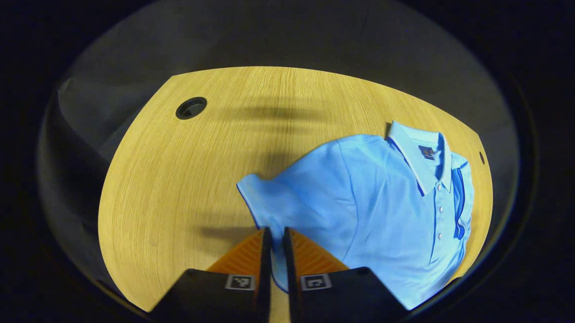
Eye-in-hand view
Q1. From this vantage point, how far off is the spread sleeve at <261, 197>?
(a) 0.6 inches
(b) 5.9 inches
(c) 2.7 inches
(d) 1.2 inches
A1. b

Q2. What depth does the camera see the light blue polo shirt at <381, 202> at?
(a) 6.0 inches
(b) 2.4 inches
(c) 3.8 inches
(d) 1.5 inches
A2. a

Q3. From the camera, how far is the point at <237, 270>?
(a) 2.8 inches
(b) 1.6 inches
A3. a

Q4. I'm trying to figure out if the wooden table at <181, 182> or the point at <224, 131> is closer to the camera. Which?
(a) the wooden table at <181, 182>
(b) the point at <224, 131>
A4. a

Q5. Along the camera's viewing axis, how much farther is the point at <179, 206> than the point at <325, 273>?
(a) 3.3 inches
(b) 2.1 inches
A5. a

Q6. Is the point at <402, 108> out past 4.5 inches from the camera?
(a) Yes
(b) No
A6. a

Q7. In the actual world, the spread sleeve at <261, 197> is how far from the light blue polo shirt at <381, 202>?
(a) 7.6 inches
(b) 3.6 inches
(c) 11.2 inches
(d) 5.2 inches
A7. d

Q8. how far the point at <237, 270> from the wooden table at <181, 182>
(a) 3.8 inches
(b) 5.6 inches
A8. b

